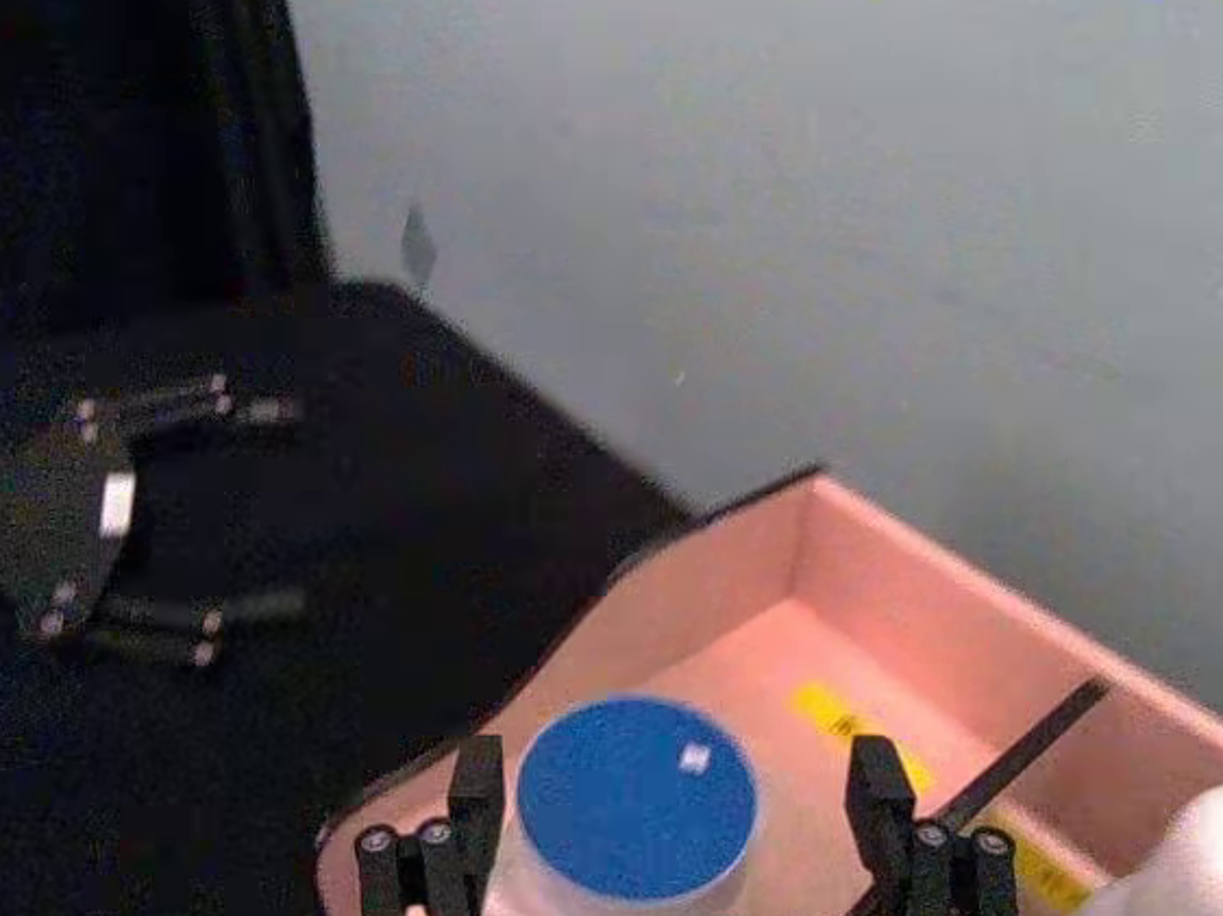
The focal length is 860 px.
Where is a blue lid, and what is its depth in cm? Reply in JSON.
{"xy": [634, 790], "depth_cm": 18.5}
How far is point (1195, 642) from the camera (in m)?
0.292
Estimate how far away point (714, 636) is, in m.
0.300
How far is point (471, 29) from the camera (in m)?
0.530
